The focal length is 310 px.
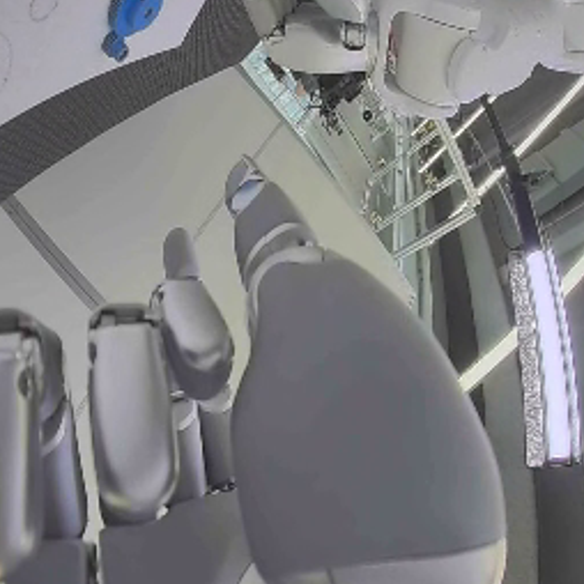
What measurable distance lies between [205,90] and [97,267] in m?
0.708

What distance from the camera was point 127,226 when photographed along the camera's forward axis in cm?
89.7

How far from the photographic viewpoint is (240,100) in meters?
1.233

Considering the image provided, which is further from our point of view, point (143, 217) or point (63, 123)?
point (143, 217)

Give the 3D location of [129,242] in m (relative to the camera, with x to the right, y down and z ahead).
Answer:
(-0.514, -0.130, 0.901)

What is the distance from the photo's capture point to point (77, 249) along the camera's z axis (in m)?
0.761

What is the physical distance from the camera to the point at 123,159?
897 millimetres

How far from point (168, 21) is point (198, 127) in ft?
2.820

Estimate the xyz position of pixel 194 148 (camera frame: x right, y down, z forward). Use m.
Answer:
(-0.363, -0.441, 1.096)

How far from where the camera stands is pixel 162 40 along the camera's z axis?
1.094 ft

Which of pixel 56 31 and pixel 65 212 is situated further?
pixel 65 212

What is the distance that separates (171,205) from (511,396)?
8.264ft

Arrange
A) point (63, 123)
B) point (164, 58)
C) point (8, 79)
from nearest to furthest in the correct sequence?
point (8, 79) → point (63, 123) → point (164, 58)

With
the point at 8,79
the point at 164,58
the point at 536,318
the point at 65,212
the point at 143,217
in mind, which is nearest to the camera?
the point at 8,79

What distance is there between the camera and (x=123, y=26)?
21.8 cm

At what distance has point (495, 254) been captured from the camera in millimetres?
2769

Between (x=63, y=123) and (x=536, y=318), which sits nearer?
(x=63, y=123)

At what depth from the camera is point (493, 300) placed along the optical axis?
262.2 cm

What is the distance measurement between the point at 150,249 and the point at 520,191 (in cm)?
108.0

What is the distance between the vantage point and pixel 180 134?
1.053 meters

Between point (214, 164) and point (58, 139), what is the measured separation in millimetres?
911

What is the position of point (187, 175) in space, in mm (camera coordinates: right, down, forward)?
(-381, -347, 1077)

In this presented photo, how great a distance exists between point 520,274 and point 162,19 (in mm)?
763
